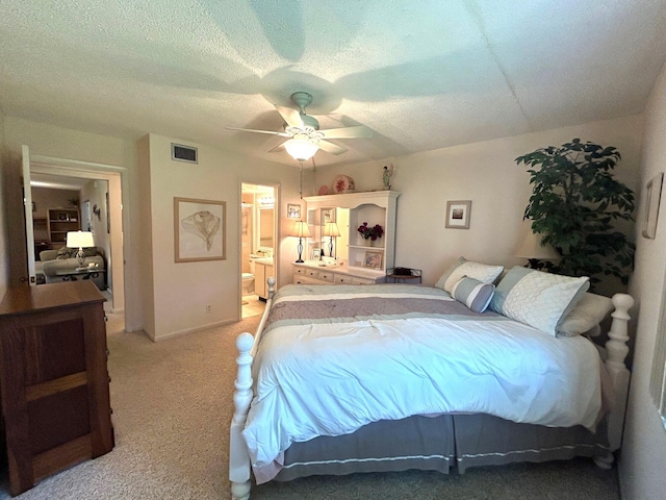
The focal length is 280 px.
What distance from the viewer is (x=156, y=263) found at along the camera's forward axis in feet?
10.9

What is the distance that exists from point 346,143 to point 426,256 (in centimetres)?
172

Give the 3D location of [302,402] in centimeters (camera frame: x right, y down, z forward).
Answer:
(-15, 76, 140)

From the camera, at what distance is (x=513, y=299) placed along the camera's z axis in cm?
202

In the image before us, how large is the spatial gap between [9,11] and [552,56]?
109 inches

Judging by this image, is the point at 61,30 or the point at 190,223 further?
the point at 190,223

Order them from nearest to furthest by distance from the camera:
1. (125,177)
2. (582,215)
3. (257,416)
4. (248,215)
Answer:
(257,416) < (582,215) < (125,177) < (248,215)

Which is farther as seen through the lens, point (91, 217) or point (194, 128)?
point (91, 217)

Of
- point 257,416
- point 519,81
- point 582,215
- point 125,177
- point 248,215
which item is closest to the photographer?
point 257,416

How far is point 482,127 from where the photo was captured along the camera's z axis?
267 centimetres

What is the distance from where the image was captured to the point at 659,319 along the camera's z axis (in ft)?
3.82

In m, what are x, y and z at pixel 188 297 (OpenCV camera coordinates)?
(-1.86, 0.61, 3.61)

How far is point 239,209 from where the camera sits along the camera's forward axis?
13.1 feet

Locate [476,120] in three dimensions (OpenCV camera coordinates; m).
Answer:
(1.27, -1.15, 2.50)

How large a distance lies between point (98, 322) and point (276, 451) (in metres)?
1.35

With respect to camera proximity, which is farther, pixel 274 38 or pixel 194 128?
pixel 194 128

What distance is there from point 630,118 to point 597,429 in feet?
7.78

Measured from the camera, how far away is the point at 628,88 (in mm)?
1873

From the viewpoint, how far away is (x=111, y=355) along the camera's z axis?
10.0ft

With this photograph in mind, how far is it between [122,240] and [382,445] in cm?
409

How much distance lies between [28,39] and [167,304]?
2.65 meters

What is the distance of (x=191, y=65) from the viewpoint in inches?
67.7

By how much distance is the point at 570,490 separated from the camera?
1.59 meters
